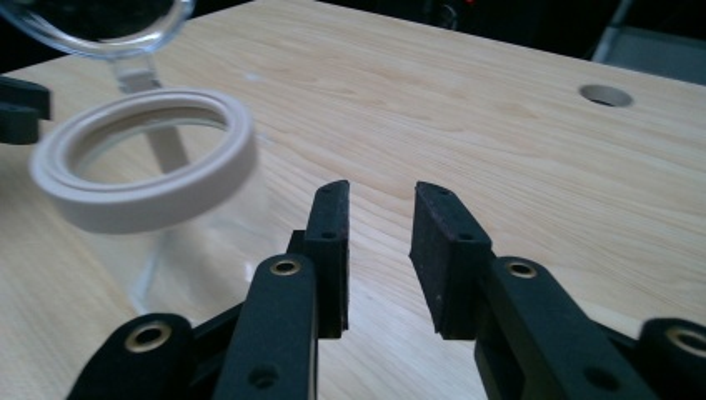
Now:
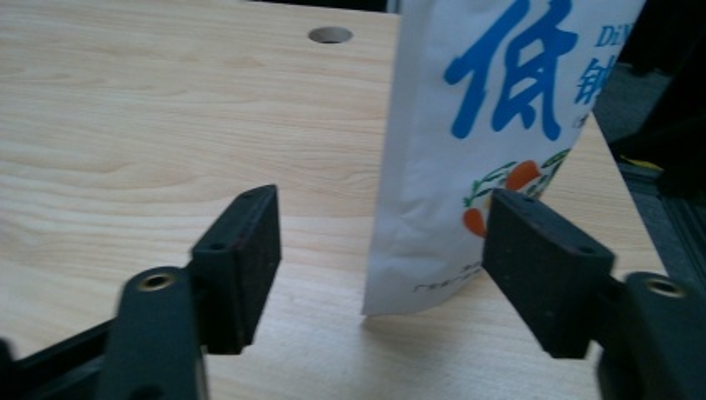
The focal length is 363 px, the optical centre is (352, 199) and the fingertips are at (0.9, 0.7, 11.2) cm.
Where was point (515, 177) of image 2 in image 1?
out of view
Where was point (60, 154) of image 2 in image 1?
[360, 169]
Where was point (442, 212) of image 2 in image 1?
out of view
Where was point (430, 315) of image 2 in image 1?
out of view
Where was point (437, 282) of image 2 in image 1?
out of view
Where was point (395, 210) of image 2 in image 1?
out of view
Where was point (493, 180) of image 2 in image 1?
out of view
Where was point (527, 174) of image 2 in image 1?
out of view
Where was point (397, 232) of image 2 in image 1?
out of view
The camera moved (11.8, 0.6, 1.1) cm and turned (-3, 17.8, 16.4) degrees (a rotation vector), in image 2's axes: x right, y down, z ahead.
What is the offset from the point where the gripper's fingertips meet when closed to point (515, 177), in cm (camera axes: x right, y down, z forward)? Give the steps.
In image 1: out of view, so can't triangulate
Depth by eye ~ 13.0 cm
Right of the camera = (x - centre x) * depth / focal length = (515 - 352) * 13.0 / 363 = 5.8 cm
Down from the camera = (y - centre y) * depth / focal length = (177 - 199) * 13.0 / 363 = -0.8 cm
Offset = (right, down, depth) - fingertips = (5.8, -0.8, 13.0) - (0.9, 0.7, 11.2) = (4.9, -1.5, 1.8) cm
Between the fingers? no
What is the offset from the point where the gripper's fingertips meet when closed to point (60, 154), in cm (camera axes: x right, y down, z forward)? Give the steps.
In image 1: (360, 169)
Lens distortion: small
With the camera's turn undone = (360, 169) rotated by (3, -17.8, -16.4) degrees = (233, 164)
Disparity in x = 233 - 60 = 173 px
Pixels from centre = 233 - 352 = -119 px
Depth = (focal length * move right - pixels from centre * move ahead) / disparity = (363 * 11.8 - (-119) * 1.1) / 173 = (4283.4 - (-130.9)) / 173 = 4414.3 / 173 = 25.5 cm
Right of the camera ~ -20.7 cm
Down from the camera ~ -3.2 cm
Offset = (right, down, depth) - fingertips = (-20.7, -3.2, 25.5) - (0.9, 0.7, 11.2) = (-21.6, -3.9, 14.3) cm
Between the fingers? no
